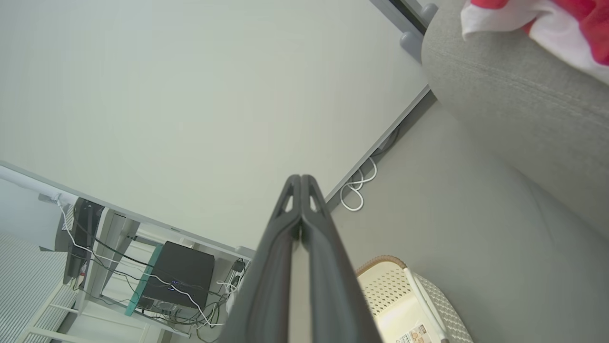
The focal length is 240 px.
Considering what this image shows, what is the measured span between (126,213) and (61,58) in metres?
0.514

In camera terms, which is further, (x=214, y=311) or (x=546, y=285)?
(x=214, y=311)

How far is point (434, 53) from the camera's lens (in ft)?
1.078

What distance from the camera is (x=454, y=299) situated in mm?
451

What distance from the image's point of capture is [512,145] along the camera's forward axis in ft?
0.826

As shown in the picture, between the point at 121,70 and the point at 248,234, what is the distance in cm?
67.5

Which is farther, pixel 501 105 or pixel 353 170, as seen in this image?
pixel 353 170

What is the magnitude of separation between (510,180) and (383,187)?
13.48 inches

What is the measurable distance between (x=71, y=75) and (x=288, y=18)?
571 millimetres

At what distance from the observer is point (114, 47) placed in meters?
0.545

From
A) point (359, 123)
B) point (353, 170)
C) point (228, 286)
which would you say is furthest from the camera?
point (228, 286)

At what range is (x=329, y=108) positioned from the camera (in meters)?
0.689

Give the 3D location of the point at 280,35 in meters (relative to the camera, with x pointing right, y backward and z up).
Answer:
(-0.055, -0.573, 0.334)

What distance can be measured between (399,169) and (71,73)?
94.3 cm

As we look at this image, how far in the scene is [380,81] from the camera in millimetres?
661

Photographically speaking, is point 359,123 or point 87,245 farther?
point 87,245

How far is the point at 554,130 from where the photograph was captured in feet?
0.582

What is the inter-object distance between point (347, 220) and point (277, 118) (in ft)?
1.435

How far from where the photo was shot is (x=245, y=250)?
0.987 meters

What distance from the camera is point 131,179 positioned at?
0.746m

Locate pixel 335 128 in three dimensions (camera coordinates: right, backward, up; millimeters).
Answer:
(103, -727, 127)

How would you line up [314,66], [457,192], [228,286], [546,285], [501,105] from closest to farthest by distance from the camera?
[501,105] → [546,285] → [457,192] → [314,66] → [228,286]

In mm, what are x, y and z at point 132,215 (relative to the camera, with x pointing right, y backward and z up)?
(-616, -827, -166)
